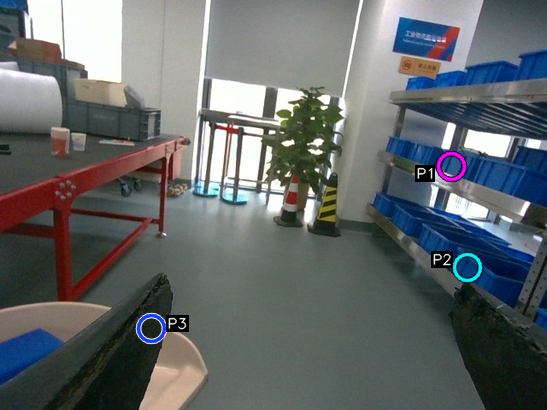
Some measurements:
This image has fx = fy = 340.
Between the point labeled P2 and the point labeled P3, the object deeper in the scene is the point labeled P2.
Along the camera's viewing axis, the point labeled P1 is 236 cm out.
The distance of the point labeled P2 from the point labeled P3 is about 231 cm.
